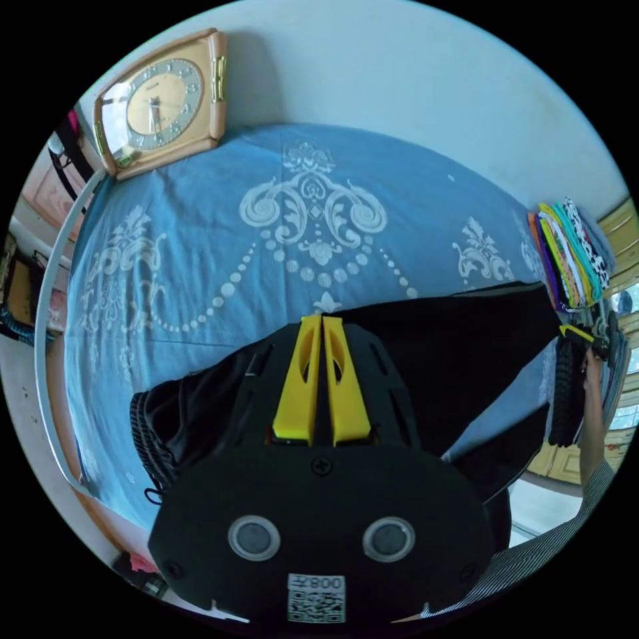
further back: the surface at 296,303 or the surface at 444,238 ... surface at 444,238
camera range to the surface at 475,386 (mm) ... 368
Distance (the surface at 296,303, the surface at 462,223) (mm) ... 620
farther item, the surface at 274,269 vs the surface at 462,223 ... surface at 462,223
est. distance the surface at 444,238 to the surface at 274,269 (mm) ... 484
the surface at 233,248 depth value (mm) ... 368
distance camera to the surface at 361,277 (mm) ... 392
